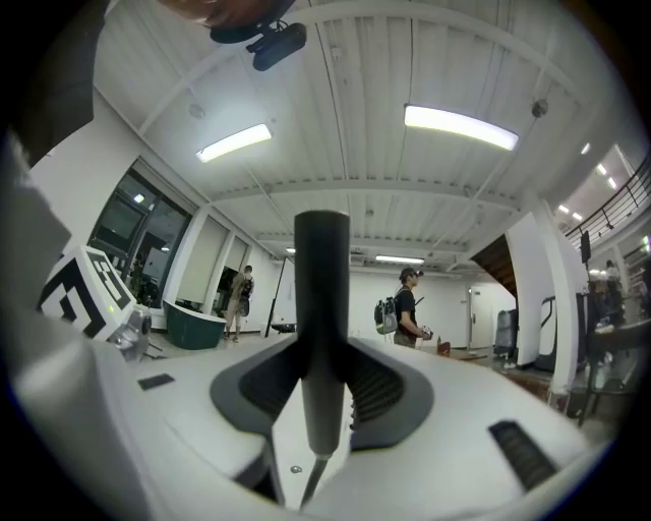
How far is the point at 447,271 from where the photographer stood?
3857 mm

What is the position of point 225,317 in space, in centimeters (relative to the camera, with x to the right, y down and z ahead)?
(-253.9, 155.0, 338.9)

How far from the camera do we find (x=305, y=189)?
89.23 inches

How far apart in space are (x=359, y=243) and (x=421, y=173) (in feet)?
7.011

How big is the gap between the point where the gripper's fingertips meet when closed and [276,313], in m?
1.956

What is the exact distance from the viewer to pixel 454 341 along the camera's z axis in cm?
338.4

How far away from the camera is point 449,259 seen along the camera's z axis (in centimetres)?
364.6

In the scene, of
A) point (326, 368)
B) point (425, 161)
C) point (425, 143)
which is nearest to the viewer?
point (326, 368)

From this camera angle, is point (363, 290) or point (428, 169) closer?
point (428, 169)

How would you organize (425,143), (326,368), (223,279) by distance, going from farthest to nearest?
(223,279) → (425,143) → (326,368)

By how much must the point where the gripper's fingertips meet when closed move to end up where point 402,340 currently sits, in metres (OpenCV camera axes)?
(0.865, 0.862, 1.365)

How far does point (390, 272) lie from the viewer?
4.597 metres

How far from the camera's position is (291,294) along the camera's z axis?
7.356ft

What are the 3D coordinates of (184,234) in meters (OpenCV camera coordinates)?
(-2.957, -0.486, 2.566)

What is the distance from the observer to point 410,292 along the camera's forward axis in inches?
64.68

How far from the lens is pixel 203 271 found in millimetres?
3109

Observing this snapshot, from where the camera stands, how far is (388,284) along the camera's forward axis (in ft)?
15.463

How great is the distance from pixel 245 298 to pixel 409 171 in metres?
4.224

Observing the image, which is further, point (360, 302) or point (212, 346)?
point (360, 302)

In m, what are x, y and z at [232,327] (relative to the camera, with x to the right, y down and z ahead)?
(-2.529, 1.914, 3.643)

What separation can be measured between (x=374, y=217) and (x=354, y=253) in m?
1.685

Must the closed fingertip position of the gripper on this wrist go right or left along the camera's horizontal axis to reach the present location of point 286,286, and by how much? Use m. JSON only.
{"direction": "left", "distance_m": 0.534}

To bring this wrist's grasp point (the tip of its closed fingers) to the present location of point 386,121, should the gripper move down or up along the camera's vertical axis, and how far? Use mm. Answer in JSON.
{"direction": "up", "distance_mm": 1524}

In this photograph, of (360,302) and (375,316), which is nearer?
(375,316)

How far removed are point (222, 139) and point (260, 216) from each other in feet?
7.393

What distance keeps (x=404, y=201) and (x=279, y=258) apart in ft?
14.903

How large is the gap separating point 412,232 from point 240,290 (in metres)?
4.298
